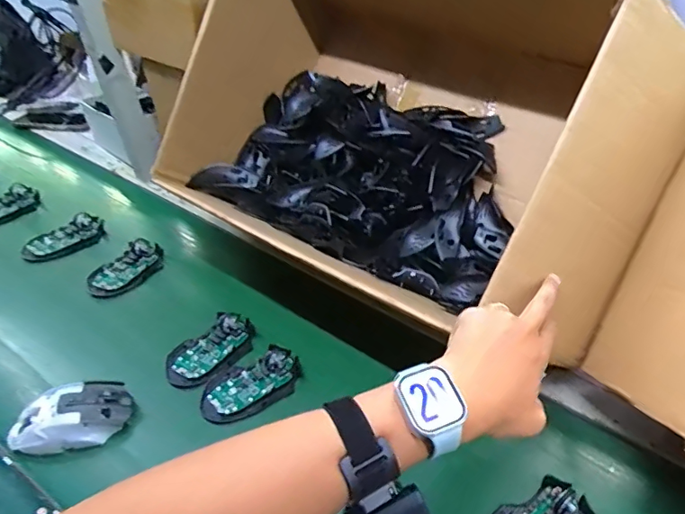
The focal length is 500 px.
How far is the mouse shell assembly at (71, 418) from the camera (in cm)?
51.9
